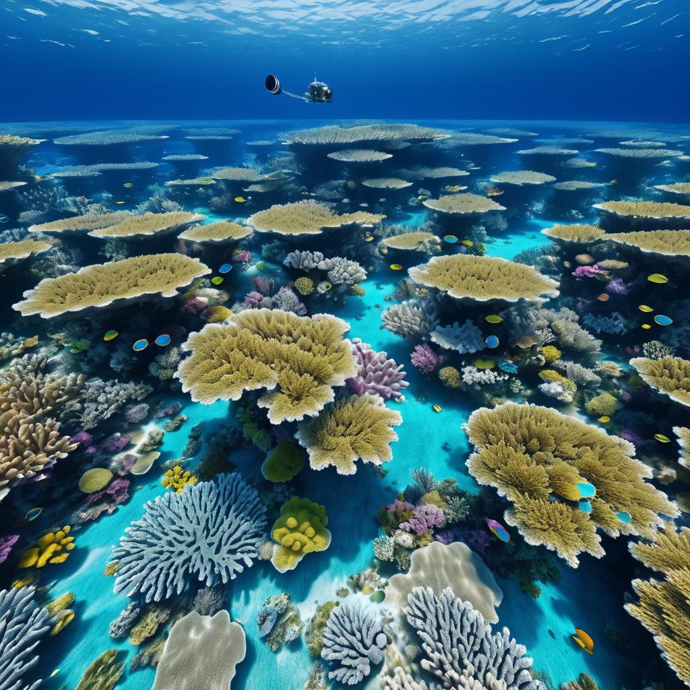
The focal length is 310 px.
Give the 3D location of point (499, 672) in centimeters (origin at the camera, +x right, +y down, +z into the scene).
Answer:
(168, 357, 336)

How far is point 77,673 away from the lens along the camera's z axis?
11.0 ft

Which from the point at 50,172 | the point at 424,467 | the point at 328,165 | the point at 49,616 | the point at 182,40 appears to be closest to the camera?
the point at 49,616

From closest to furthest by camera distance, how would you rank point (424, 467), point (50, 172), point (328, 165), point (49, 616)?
point (49, 616) → point (424, 467) → point (328, 165) → point (50, 172)

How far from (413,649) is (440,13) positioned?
194ft

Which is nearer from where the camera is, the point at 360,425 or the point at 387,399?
the point at 360,425

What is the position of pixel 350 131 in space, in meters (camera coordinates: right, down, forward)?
(0.28, -11.67, 16.86)

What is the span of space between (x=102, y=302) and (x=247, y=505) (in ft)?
14.3

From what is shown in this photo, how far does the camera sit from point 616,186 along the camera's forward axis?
56.9 feet

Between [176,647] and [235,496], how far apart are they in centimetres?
162

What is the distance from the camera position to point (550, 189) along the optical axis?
59.1ft

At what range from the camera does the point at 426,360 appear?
6734 mm

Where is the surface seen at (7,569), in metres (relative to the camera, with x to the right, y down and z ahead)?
(-4.36, 2.91, 4.00)

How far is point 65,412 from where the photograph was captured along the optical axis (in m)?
5.36

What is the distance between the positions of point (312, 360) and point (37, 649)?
456cm

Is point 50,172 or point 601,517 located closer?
point 601,517

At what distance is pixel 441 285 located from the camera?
6.71m

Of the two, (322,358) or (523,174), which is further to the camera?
(523,174)

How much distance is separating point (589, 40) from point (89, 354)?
249ft

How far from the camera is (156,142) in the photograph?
27.3m

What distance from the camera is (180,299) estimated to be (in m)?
7.25

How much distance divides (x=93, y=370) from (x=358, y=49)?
3299 inches

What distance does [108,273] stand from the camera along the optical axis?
6398 millimetres
